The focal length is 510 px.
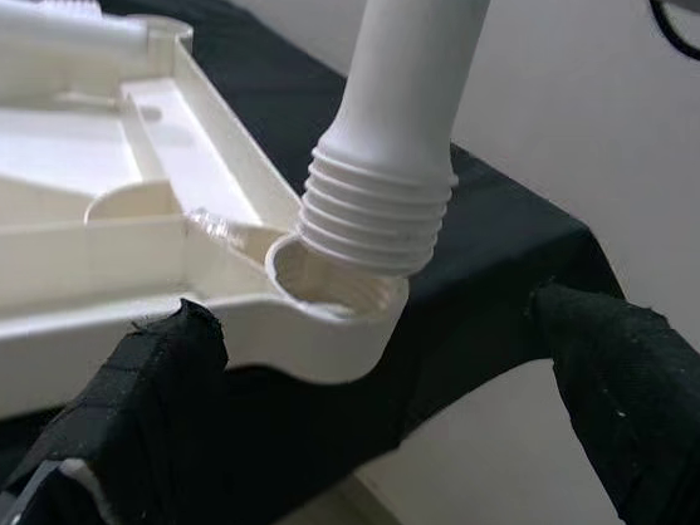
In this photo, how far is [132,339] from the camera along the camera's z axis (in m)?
0.08

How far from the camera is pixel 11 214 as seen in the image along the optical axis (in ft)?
0.71

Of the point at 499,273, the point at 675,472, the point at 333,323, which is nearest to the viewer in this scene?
the point at 675,472

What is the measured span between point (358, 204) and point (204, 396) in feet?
0.30

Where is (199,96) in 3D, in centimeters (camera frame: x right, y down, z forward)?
(-10.1, -11.1, 34.3)

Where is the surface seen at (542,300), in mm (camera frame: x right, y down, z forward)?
(39, 8, 105)

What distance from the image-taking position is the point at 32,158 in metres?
0.27

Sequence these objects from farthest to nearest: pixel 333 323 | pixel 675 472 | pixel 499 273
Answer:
pixel 499 273 → pixel 333 323 → pixel 675 472

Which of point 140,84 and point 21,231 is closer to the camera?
point 21,231

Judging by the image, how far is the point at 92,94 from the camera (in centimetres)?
34.1

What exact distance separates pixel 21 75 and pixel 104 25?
62 millimetres

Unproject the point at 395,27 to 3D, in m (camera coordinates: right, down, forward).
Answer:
(0.014, -0.073, 0.157)

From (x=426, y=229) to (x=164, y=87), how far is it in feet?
0.89

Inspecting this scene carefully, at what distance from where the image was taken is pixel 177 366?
8.2 centimetres

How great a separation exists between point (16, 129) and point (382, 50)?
23.8 cm

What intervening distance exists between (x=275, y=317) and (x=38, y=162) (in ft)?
0.59

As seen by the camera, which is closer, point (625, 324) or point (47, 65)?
point (625, 324)

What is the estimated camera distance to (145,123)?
31.1 cm

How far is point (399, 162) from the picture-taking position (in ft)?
0.54

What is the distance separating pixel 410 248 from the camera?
0.18m

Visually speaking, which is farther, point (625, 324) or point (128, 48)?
point (128, 48)

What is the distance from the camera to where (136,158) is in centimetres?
29.4

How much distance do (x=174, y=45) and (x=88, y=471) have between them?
0.38 meters
